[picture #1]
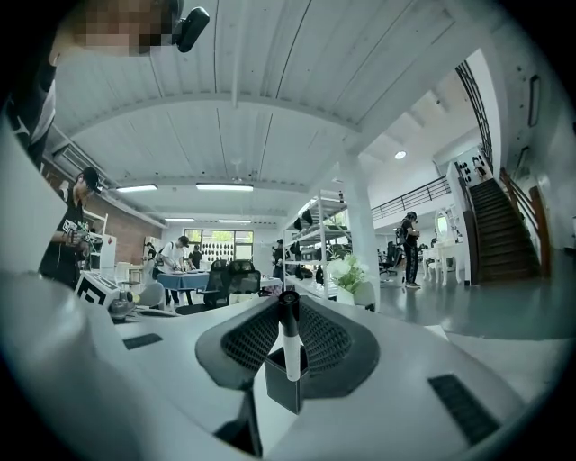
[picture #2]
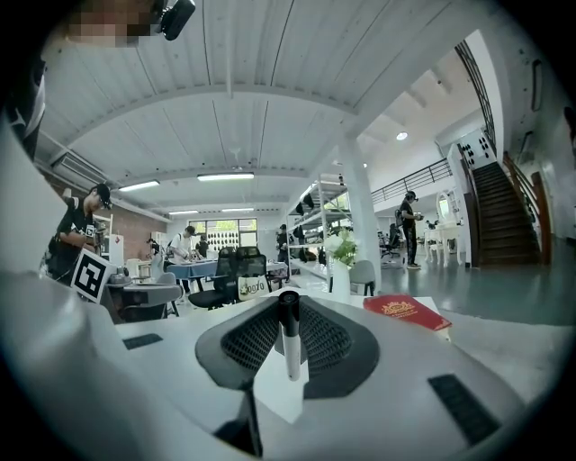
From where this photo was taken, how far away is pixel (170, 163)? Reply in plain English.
The camera is separated from pixel (170, 163) by 2.18 m.

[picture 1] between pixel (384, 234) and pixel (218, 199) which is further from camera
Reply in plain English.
Of pixel (384, 234) and pixel (218, 199), the more distant from the viewpoint is pixel (384, 234).

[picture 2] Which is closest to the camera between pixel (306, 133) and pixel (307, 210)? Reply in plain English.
For pixel (306, 133) versus pixel (307, 210), closer to the camera is pixel (306, 133).

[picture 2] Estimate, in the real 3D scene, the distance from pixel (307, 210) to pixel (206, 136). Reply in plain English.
In the real scene, pixel (307, 210) and pixel (206, 136) are separated by 2.26 m, point to point.

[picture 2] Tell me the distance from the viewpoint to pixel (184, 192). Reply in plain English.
Pixel (184, 192) is at a depth of 3.51 m.

